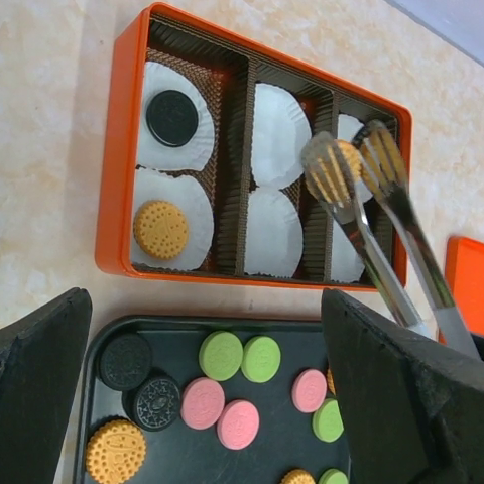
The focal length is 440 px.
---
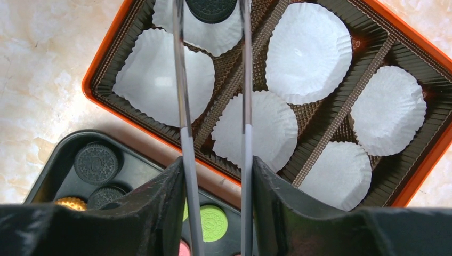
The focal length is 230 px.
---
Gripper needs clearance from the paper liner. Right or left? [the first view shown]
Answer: Right
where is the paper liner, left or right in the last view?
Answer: Right
